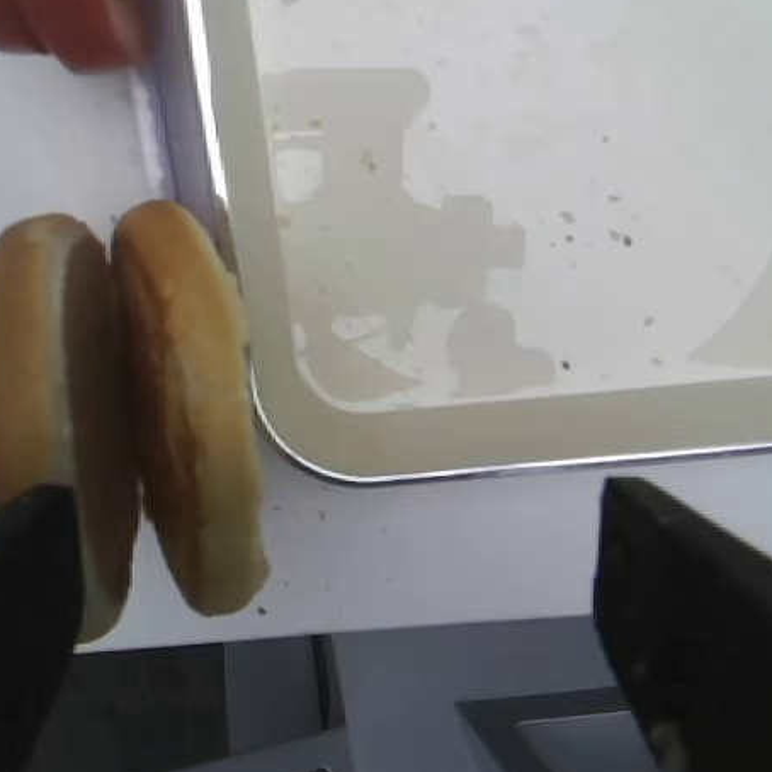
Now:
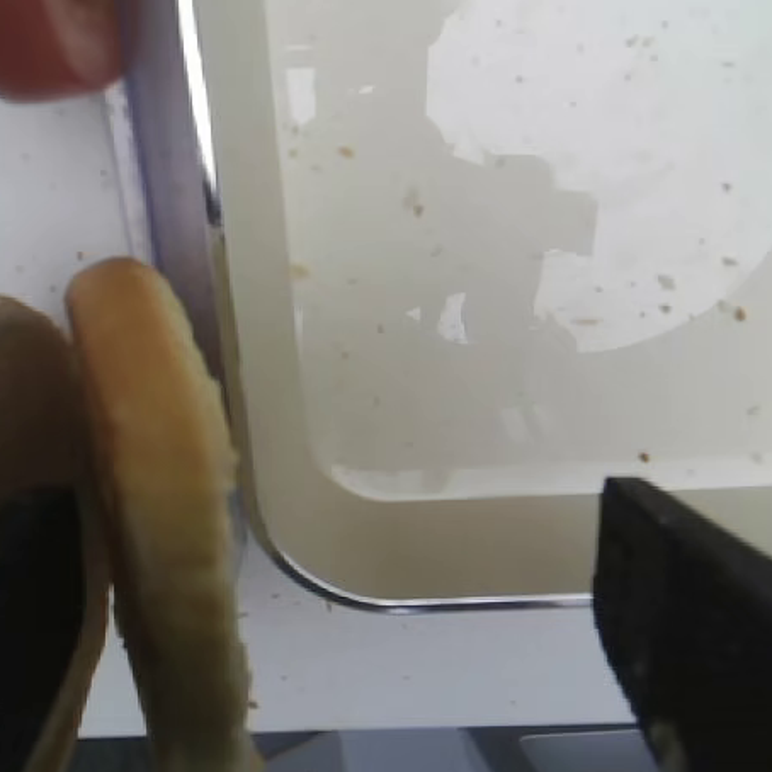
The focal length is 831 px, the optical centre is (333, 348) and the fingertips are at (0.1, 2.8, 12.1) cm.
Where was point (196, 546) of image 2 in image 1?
[227, 375]
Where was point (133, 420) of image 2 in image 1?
[177, 294]
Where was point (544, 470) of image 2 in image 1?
[486, 380]
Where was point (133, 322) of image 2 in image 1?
[173, 235]
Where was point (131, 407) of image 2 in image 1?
[176, 286]
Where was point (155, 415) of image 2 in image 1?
[193, 291]
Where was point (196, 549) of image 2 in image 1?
[227, 377]
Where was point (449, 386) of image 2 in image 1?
[405, 310]
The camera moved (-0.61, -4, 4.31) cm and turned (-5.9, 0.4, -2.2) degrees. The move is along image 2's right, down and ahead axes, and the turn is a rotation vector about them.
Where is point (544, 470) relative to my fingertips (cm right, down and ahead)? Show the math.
Same point in image 1: (486, 380)
Lens distortion: small
With the camera's turn undone = (486, 380) rotated by (5.9, -0.4, 2.2) degrees = (480, 300)
Disparity in y = 300 - 470 = -170 px
Pixels from centre = 300 - 348 = -48 px
Depth = (focal length * move down - pixels from centre * move ahead) / disparity = (831 * (-4) - (-48) * 4.31) / (-170) = (-3324 - (-206.88)) / (-170) = -3117.12 / (-170) = 18.3 cm
Right of the camera = (x - centre x) * depth / focal length = (544 - 333) * 18.3 / 831 = 4.6 cm
Down from the camera = (y - centre y) * depth / focal length = (470 - 348) * 18.3 / 831 = 2.7 cm
Offset = (right, down, depth) - fingertips = (4.6, 2.7, 18.3) - (0.1, 2.8, 12.1) = (4.5, -0.1, 6.2) cm
Between the fingers? no
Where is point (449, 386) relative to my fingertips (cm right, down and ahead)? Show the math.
Same point in image 1: (405, 310)
Lens distortion: small
With the camera's turn undone = (405, 310) rotated by (5.9, -0.4, 2.2) degrees = (403, 226)
Disparity in y = 226 - 386 = -160 px
Pixels from centre = 226 - 348 = -122 px
Depth = (focal length * move down - pixels from centre * move ahead) / disparity = (831 * (-4) - (-122) * 4.31) / (-160) = (-3324 - (-525.82)) / (-160) = -2798.18 / (-160) = 17.5 cm
Right of the camera = (x - centre x) * depth / focal length = (449 - 333) * 17.5 / 831 = 2.4 cm
Down from the camera = (y - centre y) * depth / focal length = (386 - 348) * 17.5 / 831 = 0.8 cm
Offset = (right, down, depth) - fingertips = (2.4, 0.8, 17.5) - (0.1, 2.8, 12.1) = (2.3, -2.0, 5.4) cm
Between the fingers? no
